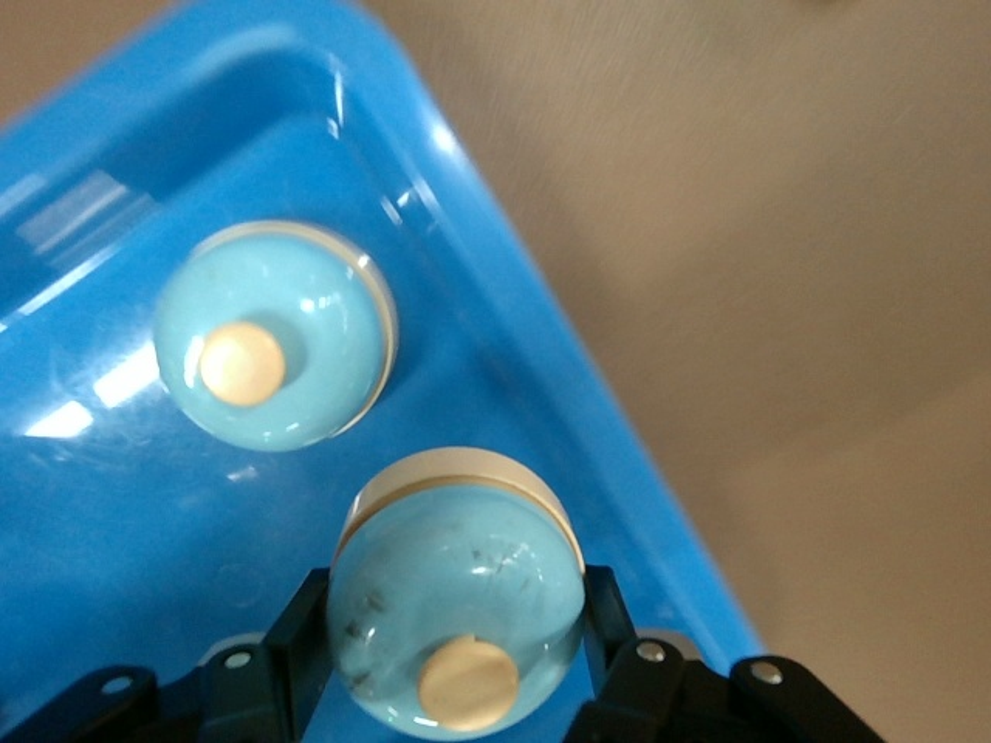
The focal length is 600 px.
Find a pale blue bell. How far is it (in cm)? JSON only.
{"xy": [457, 604], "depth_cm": 12.0}
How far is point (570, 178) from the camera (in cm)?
17.3
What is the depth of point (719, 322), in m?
0.186
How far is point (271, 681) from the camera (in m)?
0.106
